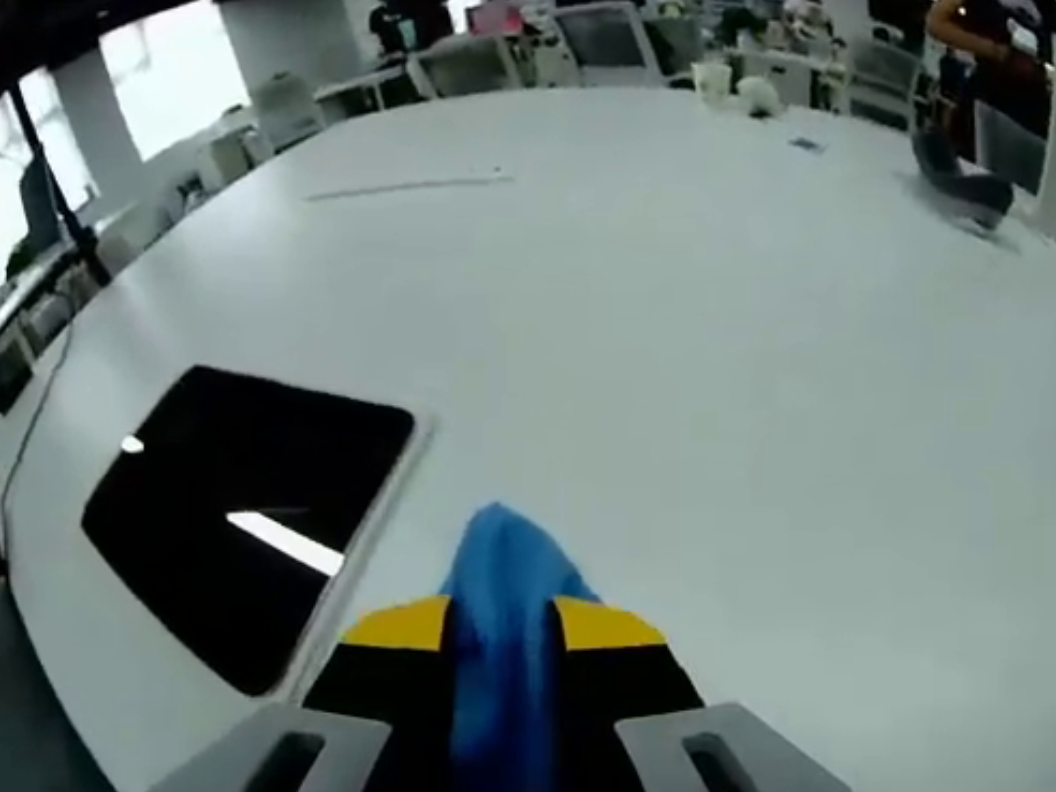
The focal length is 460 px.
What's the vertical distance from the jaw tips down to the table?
3.1 cm.
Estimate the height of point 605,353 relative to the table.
0.0 cm.
